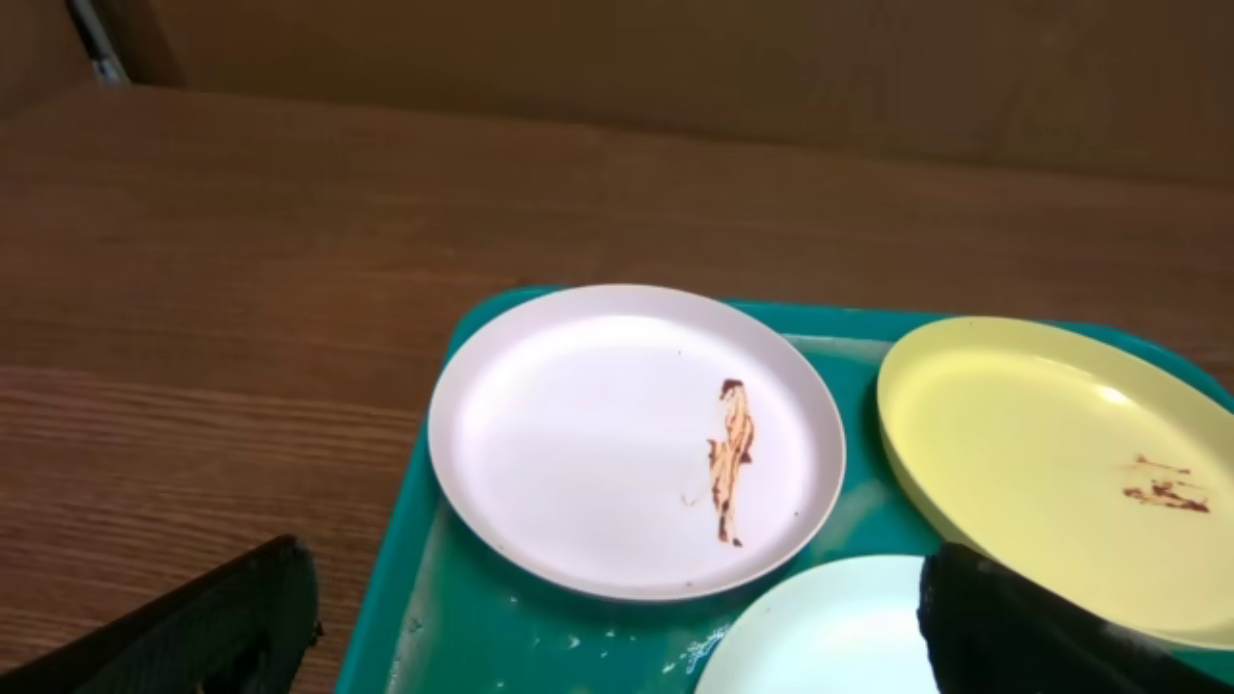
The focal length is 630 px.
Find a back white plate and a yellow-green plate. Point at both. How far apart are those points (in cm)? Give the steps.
Back white plate: pixel (575, 411), depth ~ 30.4 cm
Yellow-green plate: pixel (1061, 450), depth ~ 30.7 cm
Gap in the image plane ~ 24.1 cm
Depth gap = 30.7 - 30.4 = 0.3 cm
Total distance = sqrt(gap in the image plane**2 + depth gap**2) = sqrt(24.1**2 + 0.3**2) = 24.1 cm
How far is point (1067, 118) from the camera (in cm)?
54.4
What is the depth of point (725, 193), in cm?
49.8
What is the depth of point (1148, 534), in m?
0.272
